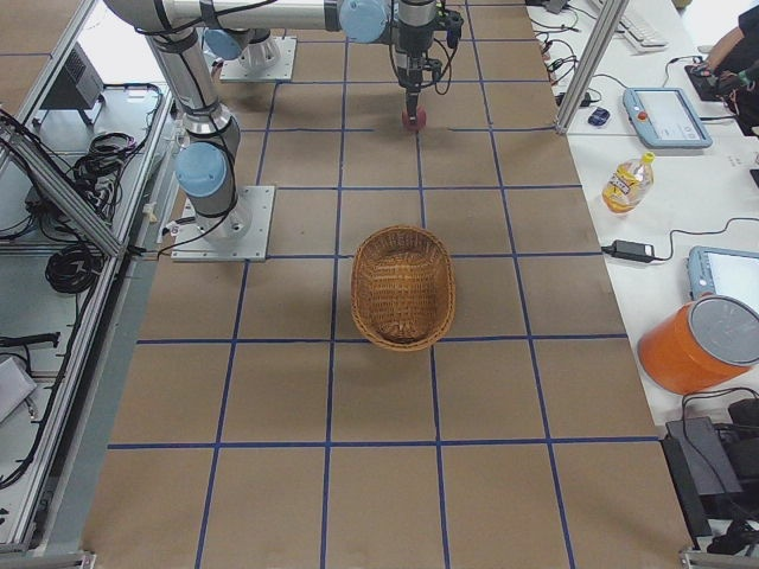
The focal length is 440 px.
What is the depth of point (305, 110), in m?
1.468
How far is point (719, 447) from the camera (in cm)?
92.1
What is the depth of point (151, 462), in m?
0.930
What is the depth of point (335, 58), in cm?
162.1
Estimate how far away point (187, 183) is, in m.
1.018
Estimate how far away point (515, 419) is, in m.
0.971
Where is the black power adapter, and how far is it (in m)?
(638, 251), 1.254 m
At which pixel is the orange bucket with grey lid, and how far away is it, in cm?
(699, 345), 92.0 cm
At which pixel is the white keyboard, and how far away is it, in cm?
(644, 42), 171.3 cm
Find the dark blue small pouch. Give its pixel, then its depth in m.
(598, 119), 1.522 m
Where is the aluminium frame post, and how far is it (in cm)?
(600, 43), 113.8 cm
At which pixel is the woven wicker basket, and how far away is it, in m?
(403, 292), 1.106 m
